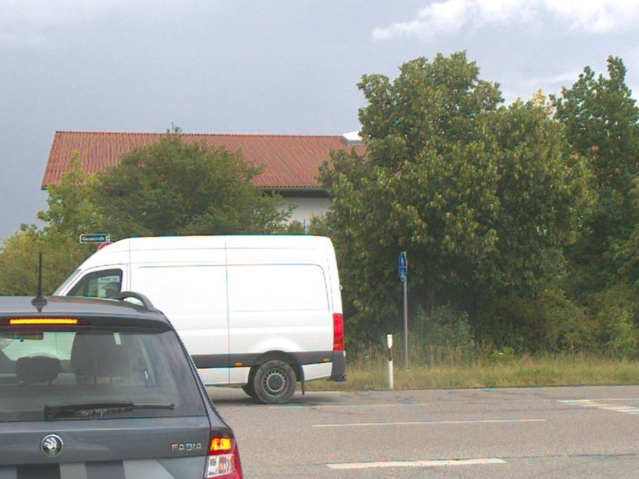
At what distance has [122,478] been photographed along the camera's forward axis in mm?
3959

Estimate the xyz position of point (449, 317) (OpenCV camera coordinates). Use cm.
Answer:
(355, 204, 3051)

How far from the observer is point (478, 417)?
14790 millimetres

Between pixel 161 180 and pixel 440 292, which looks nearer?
pixel 440 292

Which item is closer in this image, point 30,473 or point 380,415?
point 30,473

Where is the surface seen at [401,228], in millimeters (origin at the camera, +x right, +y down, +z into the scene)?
(2118, -287, 29115)

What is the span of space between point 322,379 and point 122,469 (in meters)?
14.0

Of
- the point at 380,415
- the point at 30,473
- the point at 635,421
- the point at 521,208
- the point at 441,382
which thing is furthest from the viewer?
the point at 521,208

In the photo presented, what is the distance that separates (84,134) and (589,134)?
28814mm

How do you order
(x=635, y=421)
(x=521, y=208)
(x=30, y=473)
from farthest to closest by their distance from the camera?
(x=521, y=208) > (x=635, y=421) > (x=30, y=473)

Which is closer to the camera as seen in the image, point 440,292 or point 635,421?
point 635,421

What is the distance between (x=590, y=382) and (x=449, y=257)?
28.2 ft

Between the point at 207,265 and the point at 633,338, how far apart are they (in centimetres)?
1677

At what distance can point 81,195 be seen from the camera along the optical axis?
40.5 metres

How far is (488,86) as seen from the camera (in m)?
32.3

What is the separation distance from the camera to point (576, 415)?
1480 cm

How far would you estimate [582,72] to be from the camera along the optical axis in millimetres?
40425

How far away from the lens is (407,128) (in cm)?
3092

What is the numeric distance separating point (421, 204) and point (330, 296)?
11.6 meters

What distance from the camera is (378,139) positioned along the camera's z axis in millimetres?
32875

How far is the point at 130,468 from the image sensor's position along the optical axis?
13.0 ft

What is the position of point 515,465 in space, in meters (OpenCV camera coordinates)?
(1.73, 1.90, 9.79)

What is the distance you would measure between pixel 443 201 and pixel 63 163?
25.4 meters
